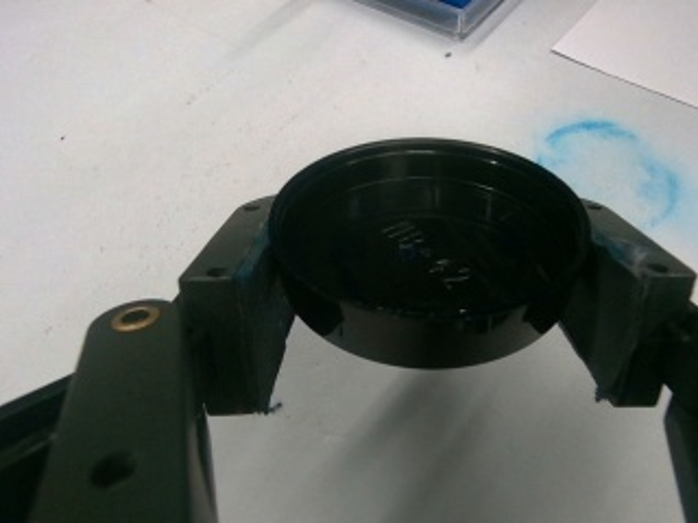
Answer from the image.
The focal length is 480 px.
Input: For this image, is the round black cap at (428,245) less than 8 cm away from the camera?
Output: Nope
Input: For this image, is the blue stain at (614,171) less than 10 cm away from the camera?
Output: Nope
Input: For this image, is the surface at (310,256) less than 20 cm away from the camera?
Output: Yep
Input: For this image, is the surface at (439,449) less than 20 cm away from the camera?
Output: Yep
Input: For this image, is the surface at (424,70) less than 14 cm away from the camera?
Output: Nope
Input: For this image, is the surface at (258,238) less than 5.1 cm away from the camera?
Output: Nope
